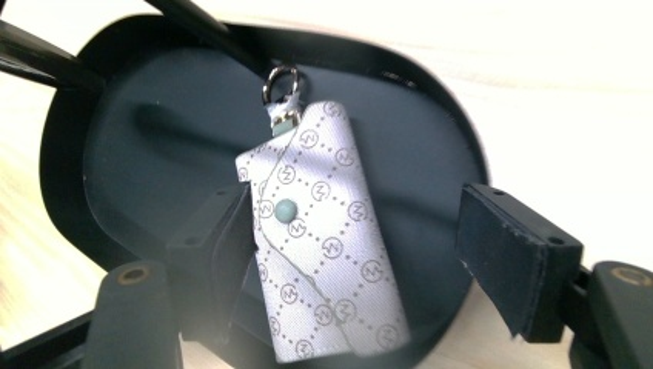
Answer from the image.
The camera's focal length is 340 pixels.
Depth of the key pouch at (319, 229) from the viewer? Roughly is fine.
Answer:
6in
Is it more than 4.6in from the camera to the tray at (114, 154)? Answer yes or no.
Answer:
Yes
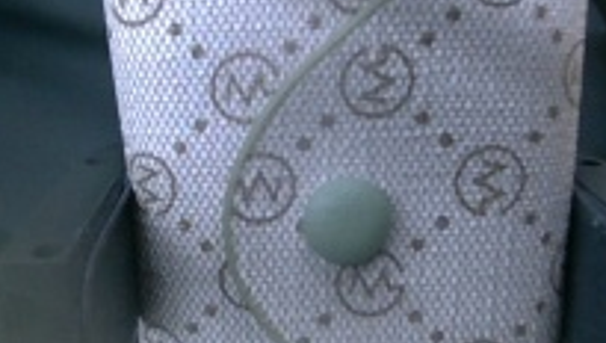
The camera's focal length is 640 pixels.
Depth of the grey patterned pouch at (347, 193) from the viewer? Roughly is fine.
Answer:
3in
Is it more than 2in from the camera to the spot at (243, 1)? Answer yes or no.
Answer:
Yes
